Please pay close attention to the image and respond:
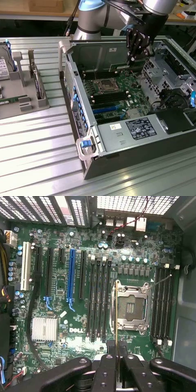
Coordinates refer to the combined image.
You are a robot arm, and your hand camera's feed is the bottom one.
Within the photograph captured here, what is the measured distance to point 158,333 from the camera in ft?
0.999

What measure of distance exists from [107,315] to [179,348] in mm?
148

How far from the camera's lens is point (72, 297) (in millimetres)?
303

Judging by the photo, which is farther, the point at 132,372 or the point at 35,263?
the point at 35,263

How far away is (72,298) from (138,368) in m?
0.227

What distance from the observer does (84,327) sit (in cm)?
30.9

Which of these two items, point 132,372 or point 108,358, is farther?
point 108,358

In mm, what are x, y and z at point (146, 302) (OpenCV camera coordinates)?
(94, 16, 305)

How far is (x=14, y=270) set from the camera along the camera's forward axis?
30.1 centimetres

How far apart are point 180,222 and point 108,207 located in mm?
117

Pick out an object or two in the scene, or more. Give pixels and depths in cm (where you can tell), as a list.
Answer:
- empty processor socket [131, 307]: 30.5 cm
- ram [117, 314]

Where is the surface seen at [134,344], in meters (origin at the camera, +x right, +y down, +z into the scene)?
(0.071, 0.099, 0.311)

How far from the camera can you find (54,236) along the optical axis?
0.996ft

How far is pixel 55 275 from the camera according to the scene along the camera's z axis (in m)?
0.306

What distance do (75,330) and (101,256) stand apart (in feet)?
0.490

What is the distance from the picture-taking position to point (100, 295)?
0.305 metres

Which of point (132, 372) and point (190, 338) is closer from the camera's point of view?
point (132, 372)

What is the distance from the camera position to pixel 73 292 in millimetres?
306
